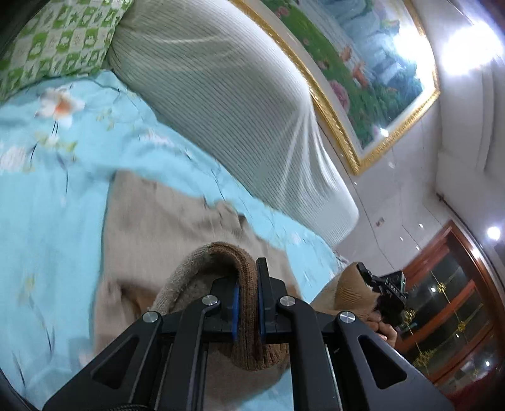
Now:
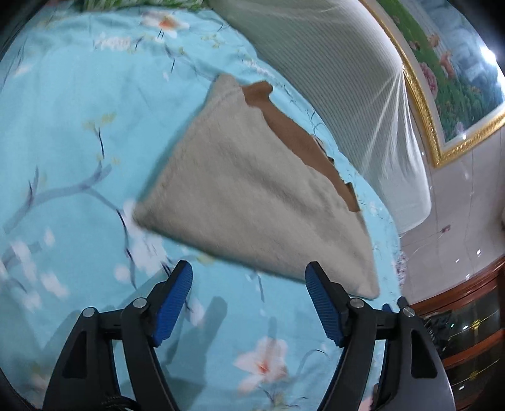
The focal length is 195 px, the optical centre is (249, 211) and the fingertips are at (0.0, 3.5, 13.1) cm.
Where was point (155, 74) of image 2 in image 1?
[53, 202]
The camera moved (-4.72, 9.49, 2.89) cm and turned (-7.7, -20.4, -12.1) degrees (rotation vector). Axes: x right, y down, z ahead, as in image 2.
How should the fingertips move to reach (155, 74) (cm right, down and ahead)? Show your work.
In image 1: (53, 202)
Lens distortion: too large to triangulate
Depth: about 18.3 cm
Right of the camera: about -12.0 cm
Down from the camera: about -17.5 cm
From the fingertips = (right, down, depth) - fingertips = (-12.0, -17.5, 18.3) - (0.0, 3.5, 13.1) = (-12.0, -21.0, 5.2) cm
Between the fingers? no
